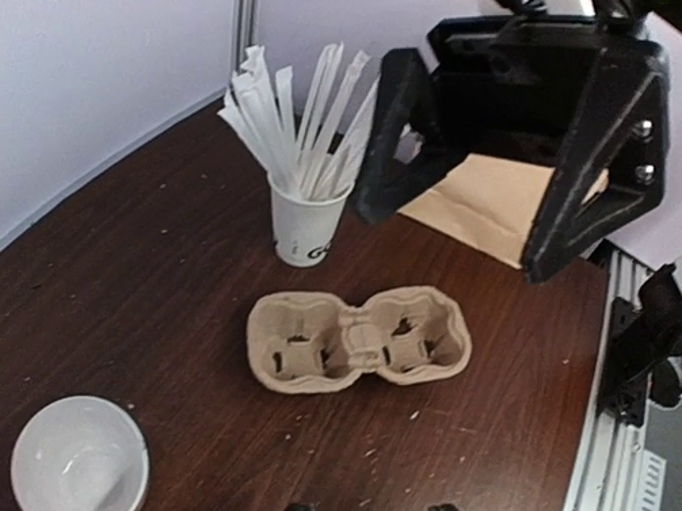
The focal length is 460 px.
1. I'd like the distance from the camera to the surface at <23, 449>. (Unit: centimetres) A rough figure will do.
approx. 28 cm
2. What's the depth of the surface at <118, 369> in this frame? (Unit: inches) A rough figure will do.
approx. 16 in
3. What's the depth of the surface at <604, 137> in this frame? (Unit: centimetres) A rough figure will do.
approx. 12 cm
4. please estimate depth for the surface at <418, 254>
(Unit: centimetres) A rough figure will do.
approx. 57 cm
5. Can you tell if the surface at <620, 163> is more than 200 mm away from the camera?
no
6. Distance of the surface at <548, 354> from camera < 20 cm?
no
